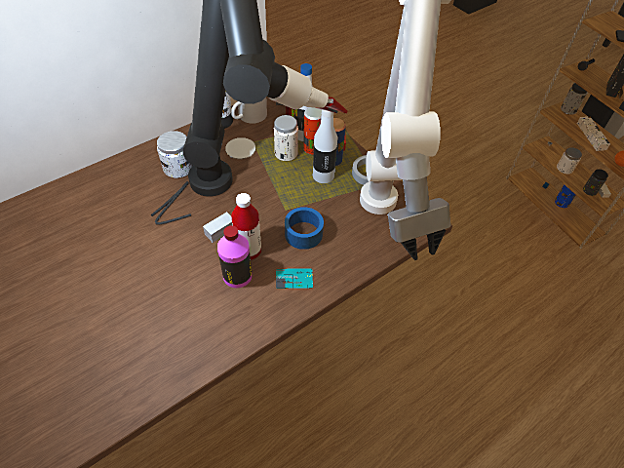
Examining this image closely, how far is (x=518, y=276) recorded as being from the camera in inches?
90.97

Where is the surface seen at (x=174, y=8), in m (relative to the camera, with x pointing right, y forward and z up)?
(-0.381, 1.415, 0.623)

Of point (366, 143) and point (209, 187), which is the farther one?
point (366, 143)

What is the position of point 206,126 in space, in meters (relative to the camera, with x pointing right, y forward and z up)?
(-0.247, 1.195, 0.251)

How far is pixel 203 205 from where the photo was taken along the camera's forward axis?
133.8 centimetres

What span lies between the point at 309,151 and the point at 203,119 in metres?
0.37

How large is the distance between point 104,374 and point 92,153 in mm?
779

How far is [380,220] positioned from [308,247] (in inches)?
8.21

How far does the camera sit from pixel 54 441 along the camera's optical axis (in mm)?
968

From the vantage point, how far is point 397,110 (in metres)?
0.85

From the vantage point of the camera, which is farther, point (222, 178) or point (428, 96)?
point (222, 178)

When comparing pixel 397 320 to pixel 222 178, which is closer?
pixel 222 178

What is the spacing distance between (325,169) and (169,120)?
0.61m

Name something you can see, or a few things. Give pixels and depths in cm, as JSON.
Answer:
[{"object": "bottle", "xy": [248, 223], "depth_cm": 113.1}, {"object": "jar", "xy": [173, 154], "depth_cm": 132.8}, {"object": "card", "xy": [293, 278], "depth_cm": 120.6}, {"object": "can", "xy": [311, 128], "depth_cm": 138.5}]

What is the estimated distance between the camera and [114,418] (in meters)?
1.00

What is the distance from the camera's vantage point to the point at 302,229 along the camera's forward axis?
1.30m

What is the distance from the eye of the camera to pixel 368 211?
1.34 meters

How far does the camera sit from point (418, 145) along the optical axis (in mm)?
833
